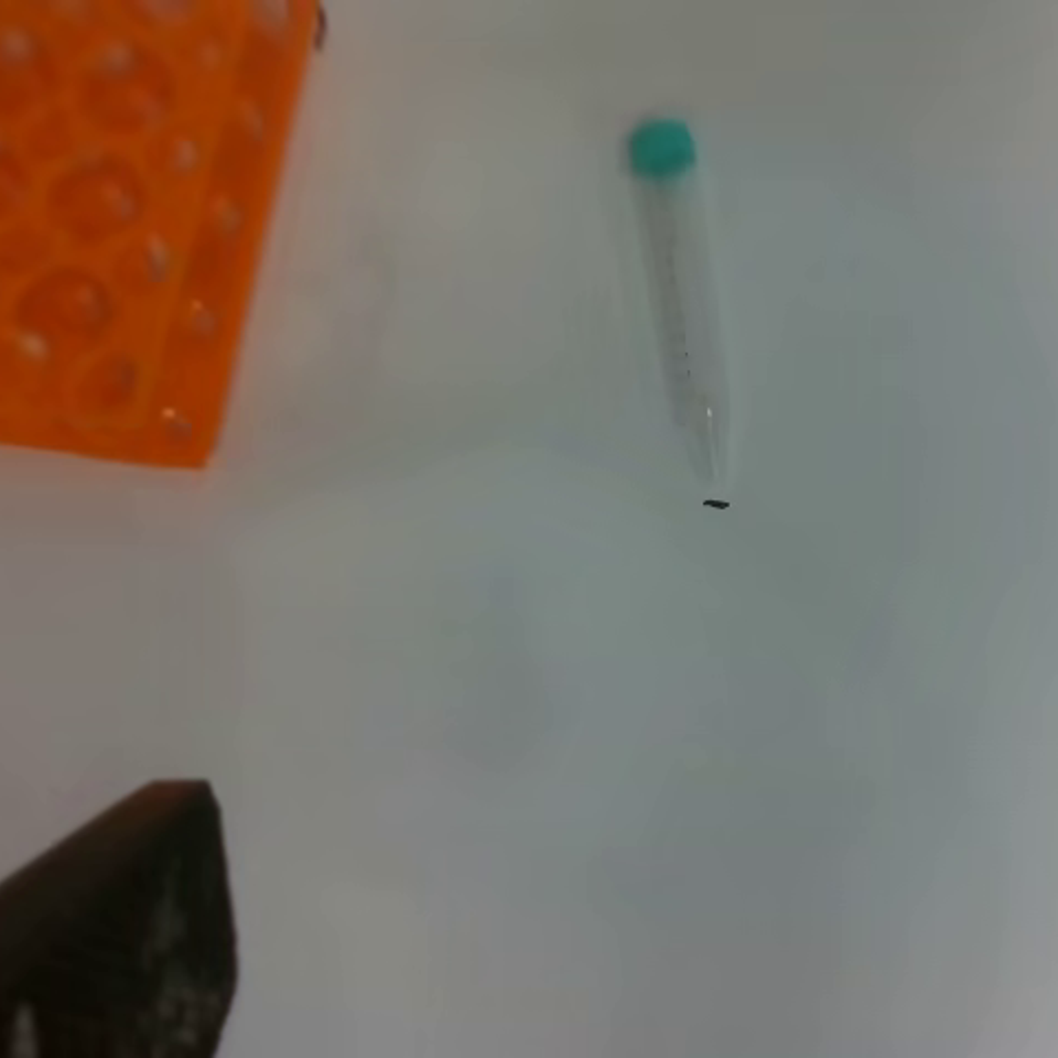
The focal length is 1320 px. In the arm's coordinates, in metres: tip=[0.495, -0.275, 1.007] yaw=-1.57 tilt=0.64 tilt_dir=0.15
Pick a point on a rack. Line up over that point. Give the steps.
Rack: at (111, 219)
Where the gripper would land: (798, 867)
Error right in the picture ≈ -0.190 m
Error up in the picture ≈ 0.182 m
Picture right, in the arm's axes = (cos(yaw), sin(yaw)) = (cos(-1.57), sin(-1.57)) = (0.001, -1.000)
Picture up, in the arm's axes = (-sin(yaw), cos(yaw)) = (1.000, 0.001)
Move = error right * picture right + error up * picture up = -0.190 * (0.001, -1.000) + 0.182 * (1.000, 0.001) = (0.182, 0.190) m
Target = tip + move = (0.495, -0.275) + (0.182, 0.190) = (0.677, -0.085) m
Length of the move = sqrt(0.182^2 + 0.190^2) = 0.263 m
Lined up before the move (within 0.02 m)? 0.263 >= 0.02, so no
